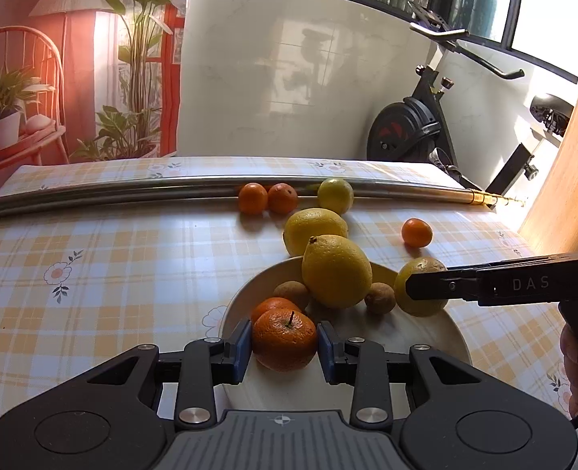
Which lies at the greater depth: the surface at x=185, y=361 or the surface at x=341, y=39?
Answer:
surface at x=341, y=39
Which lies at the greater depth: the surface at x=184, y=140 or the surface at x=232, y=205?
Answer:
surface at x=184, y=140
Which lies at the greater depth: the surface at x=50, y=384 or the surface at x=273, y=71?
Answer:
surface at x=273, y=71
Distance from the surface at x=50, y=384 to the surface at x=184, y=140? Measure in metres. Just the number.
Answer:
1.36
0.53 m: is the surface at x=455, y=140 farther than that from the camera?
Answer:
Yep.
